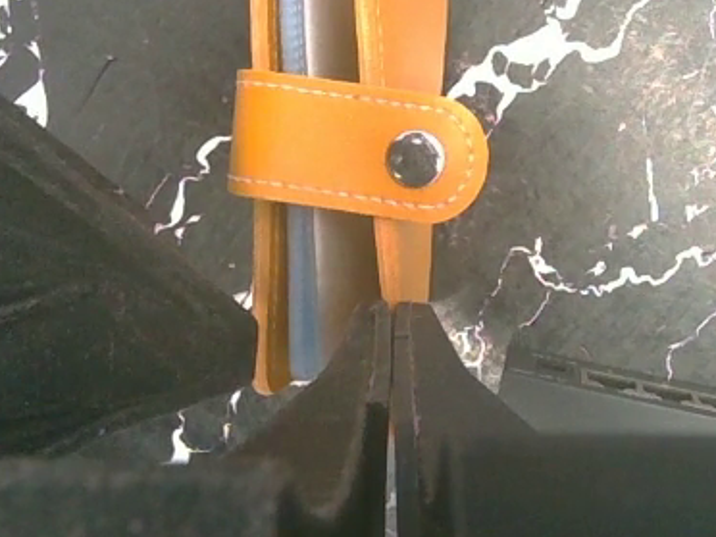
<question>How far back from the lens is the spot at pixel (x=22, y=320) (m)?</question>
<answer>It's 0.111 metres away.</answer>
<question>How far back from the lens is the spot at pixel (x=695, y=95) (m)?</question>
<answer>It's 0.212 metres away.</answer>
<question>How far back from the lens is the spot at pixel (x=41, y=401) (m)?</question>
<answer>It's 0.117 metres away.</answer>
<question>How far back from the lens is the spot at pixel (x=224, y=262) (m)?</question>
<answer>It's 0.252 metres away.</answer>
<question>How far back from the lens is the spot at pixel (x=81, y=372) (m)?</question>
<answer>It's 0.119 metres away.</answer>
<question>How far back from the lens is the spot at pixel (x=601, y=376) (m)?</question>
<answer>It's 0.221 metres away.</answer>
